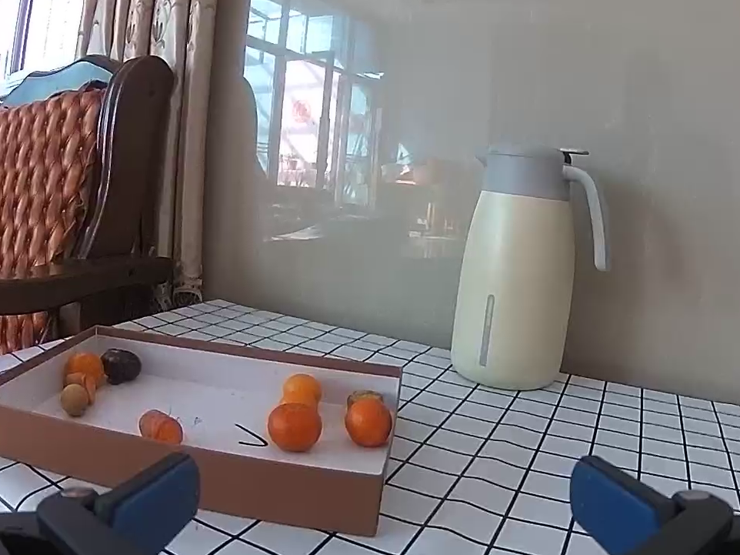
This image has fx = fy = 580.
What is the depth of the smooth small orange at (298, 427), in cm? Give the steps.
True size ≈ 4.3 cm
Edge pixels: (267, 427), (321, 427)
Size in pixels = 321 - 267 = 54 px
Distance = focal length · true size / size in pixels = 580 · 4.3 / 54 = 46.2 cm
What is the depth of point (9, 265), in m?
0.840
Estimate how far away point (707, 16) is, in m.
0.573
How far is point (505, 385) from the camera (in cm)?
63.1
